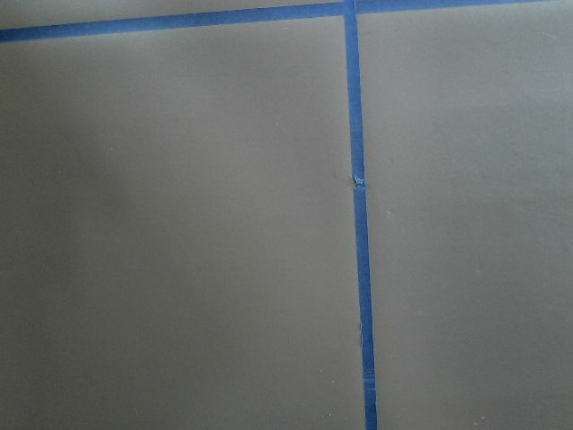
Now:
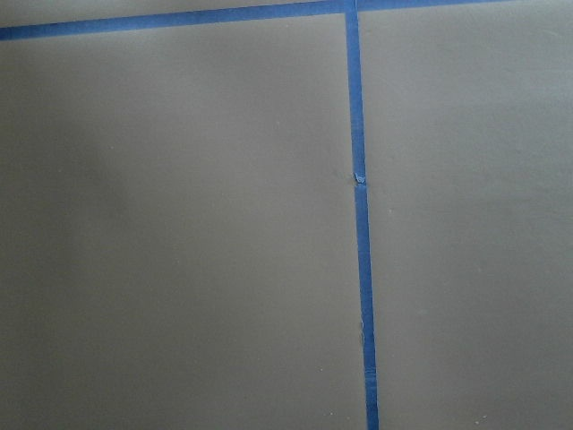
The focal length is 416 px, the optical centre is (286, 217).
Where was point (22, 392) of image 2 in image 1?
[22, 393]
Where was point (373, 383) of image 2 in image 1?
[372, 385]
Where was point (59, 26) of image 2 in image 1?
[59, 28]
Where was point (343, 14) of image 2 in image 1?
[342, 17]
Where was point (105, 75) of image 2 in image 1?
[105, 77]
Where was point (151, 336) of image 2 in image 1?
[150, 337]
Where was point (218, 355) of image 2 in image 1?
[217, 356]
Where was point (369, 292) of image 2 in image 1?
[368, 293]
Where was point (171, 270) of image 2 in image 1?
[170, 272]
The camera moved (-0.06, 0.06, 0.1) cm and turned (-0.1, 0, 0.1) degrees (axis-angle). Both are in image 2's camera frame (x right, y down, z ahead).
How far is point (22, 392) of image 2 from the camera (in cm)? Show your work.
Same point in image 1: (22, 393)
Lens distortion: small
Corrected for the turn = (22, 393) rotated by (0.1, 0, -0.1) degrees = (23, 393)
Disparity in x = 23 - 22 = 1 px, too small to triangulate
Depth by eye ≈ 35.1 cm
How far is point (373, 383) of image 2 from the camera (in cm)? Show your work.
Same point in image 1: (372, 385)
Lens distortion: small
Corrected for the turn = (372, 385) rotated by (0.1, 0, -0.1) degrees = (372, 384)
Disparity in x = 372 - 373 = -1 px, too small to triangulate
Depth by eye ≈ 34.7 cm
